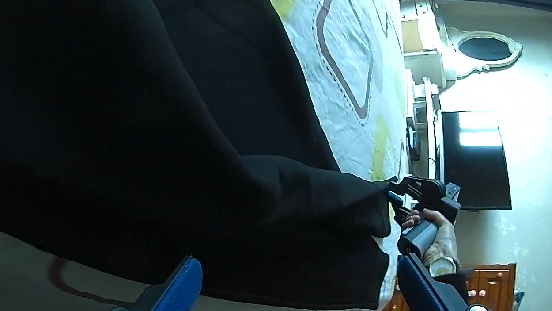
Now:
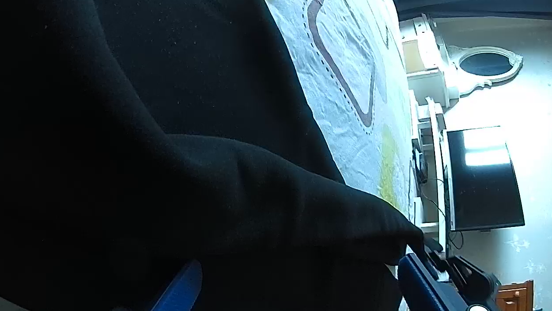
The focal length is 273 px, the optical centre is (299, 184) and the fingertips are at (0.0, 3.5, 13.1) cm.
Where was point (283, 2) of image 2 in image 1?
[297, 19]
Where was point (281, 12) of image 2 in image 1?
[295, 29]
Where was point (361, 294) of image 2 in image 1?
[351, 263]
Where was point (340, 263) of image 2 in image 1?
[335, 237]
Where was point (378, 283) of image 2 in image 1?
[366, 252]
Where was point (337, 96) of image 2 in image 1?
[338, 96]
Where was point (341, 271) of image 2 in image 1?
[336, 243]
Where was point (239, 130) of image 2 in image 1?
[270, 145]
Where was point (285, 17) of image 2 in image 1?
[299, 33]
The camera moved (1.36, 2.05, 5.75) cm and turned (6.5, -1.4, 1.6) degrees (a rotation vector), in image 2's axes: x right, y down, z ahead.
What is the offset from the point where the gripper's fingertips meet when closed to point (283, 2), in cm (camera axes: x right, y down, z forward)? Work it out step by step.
In image 1: (297, 19)
Lens distortion: too large to triangulate
Estimated depth ≈ 20.0 cm
Right of the camera ≈ -1.4 cm
Down from the camera ≈ -15.8 cm
From the fingertips = (right, down, depth) - fingertips = (-1.4, -15.8, 20.0) - (0.0, 3.5, 13.1) = (-1.4, -19.3, 6.9) cm
Would closing now pinch that exact spot? no
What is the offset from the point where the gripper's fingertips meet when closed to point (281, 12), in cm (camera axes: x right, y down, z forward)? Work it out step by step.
In image 1: (295, 29)
Lens distortion: too large to triangulate
Estimated depth ≈ 19.5 cm
Right of the camera ≈ -1.5 cm
Down from the camera ≈ -14.4 cm
From the fingertips = (right, down, depth) - fingertips = (-1.5, -14.4, 19.5) - (0.0, 3.5, 13.1) = (-1.5, -17.9, 6.4) cm
Would closing now pinch that exact spot? no
